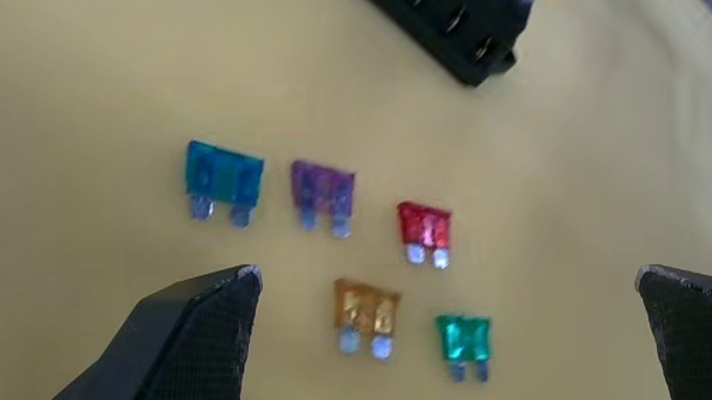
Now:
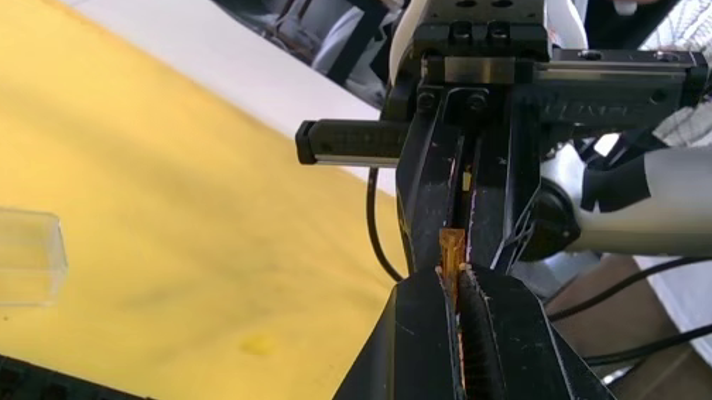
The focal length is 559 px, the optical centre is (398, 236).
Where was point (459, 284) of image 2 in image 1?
on the gripper
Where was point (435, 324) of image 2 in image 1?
on the gripper
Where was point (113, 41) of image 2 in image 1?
out of view
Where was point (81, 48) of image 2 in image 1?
out of view
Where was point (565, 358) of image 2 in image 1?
on the gripper
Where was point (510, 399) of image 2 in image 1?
on the gripper
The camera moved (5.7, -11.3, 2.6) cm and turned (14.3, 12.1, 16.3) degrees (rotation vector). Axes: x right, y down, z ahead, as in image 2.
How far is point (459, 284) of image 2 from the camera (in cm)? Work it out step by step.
In image 1: it moves with the camera, so can't triangulate
Estimated depth ≈ 9.2 cm
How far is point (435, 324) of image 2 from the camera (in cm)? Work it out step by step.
In image 1: it moves with the camera, so can't triangulate
Estimated depth ≈ 7.2 cm
